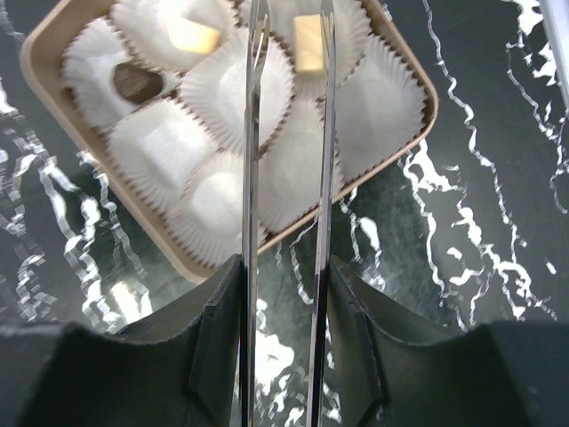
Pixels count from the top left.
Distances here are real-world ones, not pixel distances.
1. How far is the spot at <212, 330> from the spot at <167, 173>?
About 184 millimetres.
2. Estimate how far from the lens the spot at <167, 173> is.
About 247 millimetres.
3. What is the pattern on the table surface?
White marble-like veins on black
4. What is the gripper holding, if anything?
Nothing that can be seen
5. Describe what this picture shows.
A gripper with long, thin metal jaws is over a brown tray of white paper cups, a few with small pieces in them, on a dark surface with white veins.
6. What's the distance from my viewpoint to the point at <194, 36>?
About 219 millimetres.
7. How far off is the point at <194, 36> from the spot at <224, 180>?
About 94 millimetres.
